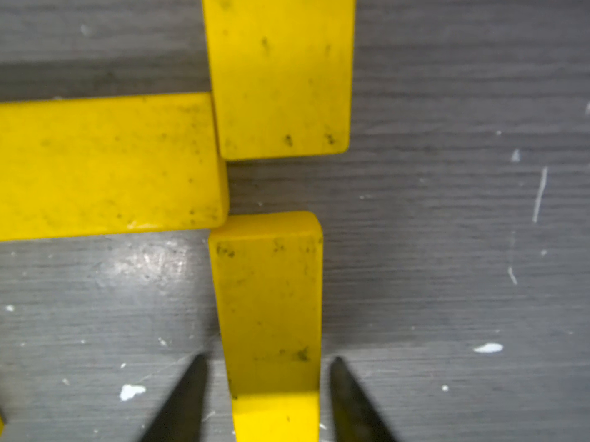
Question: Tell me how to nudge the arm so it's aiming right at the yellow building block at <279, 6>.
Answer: Just 0.0 inches to the left and 3.8 inches up.

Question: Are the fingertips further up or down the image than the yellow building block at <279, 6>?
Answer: In the image, the fingertips appear further down.

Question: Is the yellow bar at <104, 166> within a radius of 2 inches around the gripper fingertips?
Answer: no

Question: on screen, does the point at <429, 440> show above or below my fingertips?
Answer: In the picture, the point at <429, 440> is below the fingertips.

